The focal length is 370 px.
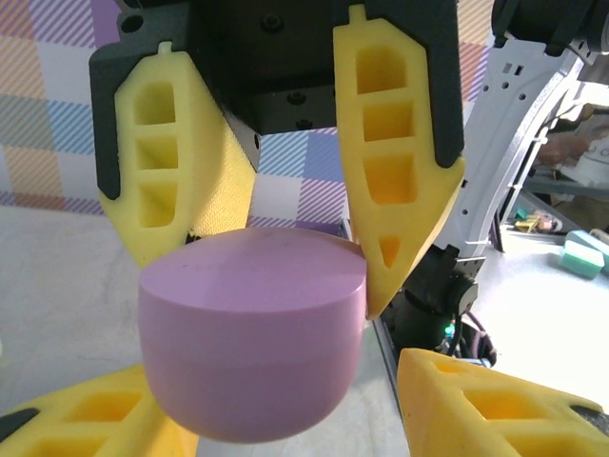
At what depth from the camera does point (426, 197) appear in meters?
0.078

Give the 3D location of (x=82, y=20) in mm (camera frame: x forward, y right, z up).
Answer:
(558, -327, 316)

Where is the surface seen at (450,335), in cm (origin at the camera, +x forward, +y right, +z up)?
(44.4, 18.1, -12.6)

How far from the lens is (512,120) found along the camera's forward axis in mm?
324

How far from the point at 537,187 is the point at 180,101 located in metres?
1.307

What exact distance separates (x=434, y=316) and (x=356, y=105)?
0.377 meters

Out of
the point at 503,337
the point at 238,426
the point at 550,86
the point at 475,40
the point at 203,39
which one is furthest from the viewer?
the point at 475,40

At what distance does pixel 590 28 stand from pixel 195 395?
0.384m

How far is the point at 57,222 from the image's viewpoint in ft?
1.931

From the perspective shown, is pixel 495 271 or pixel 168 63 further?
pixel 495 271

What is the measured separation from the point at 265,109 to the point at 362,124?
6.6 cm

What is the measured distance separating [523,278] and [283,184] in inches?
17.98

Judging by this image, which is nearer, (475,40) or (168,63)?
(168,63)

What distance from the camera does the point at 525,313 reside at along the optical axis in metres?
0.555

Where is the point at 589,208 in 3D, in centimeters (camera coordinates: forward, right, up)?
(125.4, 98.5, 7.0)

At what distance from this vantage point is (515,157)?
333mm

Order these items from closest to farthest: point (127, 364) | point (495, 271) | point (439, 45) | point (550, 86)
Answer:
point (439, 45), point (550, 86), point (127, 364), point (495, 271)

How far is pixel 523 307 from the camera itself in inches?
22.39

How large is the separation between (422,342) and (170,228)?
0.404m

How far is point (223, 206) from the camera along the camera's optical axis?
10.6 centimetres

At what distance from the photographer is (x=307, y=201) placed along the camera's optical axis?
720mm

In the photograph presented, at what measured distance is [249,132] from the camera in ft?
0.442

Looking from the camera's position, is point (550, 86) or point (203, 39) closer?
point (203, 39)
